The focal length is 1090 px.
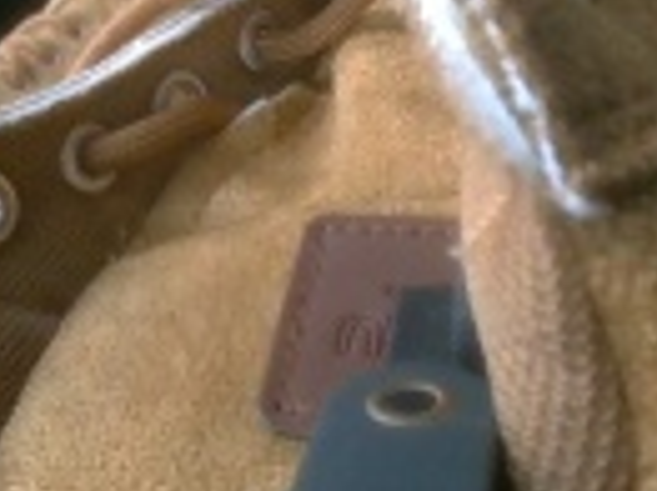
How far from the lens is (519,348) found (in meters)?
0.076

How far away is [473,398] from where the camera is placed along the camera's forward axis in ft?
0.251

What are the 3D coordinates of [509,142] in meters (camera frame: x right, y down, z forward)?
(0.013, -0.007, 0.078)

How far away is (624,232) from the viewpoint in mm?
74

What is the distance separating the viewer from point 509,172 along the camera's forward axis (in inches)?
3.12

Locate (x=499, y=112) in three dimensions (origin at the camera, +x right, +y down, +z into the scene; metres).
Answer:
(0.012, -0.010, 0.077)

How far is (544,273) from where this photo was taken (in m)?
0.075

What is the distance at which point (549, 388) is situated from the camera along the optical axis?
0.073m

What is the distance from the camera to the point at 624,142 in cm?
7.6

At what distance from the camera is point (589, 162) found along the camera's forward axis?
0.245ft

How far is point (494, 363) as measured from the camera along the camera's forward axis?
78 millimetres

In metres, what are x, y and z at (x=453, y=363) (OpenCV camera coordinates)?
(0.010, 0.009, 0.084)
